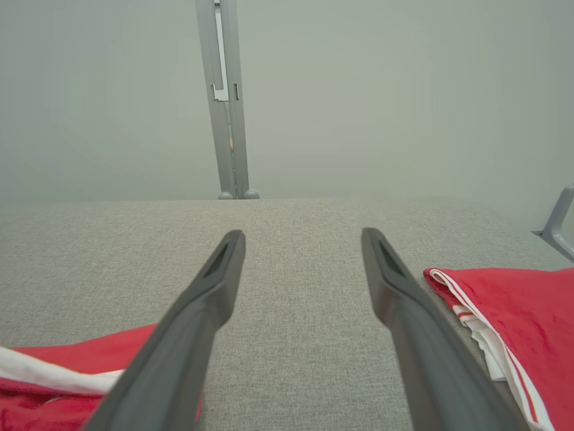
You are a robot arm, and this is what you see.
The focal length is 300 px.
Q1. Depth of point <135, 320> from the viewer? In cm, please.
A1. Maybe 24.7 centimetres.

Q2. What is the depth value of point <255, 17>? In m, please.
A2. Point <255, 17> sits about 0.594 metres away.

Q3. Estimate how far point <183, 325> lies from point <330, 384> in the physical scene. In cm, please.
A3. About 17.1 centimetres, straight-line.

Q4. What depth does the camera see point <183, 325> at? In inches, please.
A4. 2.8 inches, roughly.

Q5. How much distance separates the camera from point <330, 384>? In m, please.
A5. 0.204 metres, roughly.

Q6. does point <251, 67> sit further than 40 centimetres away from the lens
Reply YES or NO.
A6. YES.

